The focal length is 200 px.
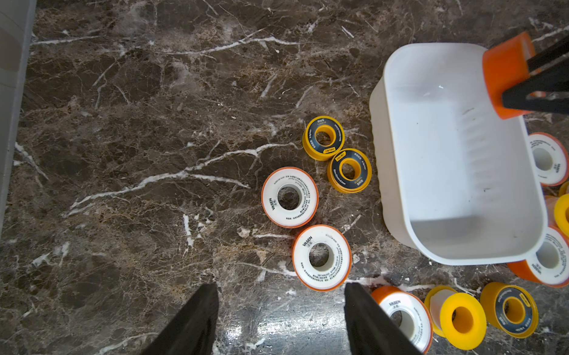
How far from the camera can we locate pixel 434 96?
313 mm

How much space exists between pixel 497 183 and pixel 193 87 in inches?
16.91

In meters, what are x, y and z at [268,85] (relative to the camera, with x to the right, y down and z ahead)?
(-0.024, -0.129, 0.304)

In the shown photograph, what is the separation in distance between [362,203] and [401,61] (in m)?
0.18

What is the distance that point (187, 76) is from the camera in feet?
0.97

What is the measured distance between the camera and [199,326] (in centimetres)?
7.5

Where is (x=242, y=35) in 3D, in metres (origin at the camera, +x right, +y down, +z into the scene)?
(-0.066, -0.206, 0.315)

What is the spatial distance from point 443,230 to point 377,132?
0.504 ft

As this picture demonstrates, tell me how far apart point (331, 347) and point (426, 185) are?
237 millimetres

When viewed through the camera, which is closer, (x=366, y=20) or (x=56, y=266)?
(x=56, y=266)

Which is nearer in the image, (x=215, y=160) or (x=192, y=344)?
(x=192, y=344)

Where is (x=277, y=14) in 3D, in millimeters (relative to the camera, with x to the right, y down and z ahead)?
(-12, -245, 326)

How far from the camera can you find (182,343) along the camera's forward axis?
0.06m

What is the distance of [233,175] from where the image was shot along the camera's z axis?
278 millimetres

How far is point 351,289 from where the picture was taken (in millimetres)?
89

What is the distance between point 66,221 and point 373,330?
1.166 ft

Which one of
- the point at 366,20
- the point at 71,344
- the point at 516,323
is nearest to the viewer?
the point at 71,344

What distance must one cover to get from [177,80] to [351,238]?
323mm

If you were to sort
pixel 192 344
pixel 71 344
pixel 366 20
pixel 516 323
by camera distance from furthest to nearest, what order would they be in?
pixel 366 20
pixel 516 323
pixel 71 344
pixel 192 344

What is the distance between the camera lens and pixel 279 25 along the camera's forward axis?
1.060 feet

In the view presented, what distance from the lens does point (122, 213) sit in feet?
0.85

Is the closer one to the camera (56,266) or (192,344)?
(192,344)

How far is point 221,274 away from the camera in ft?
0.84
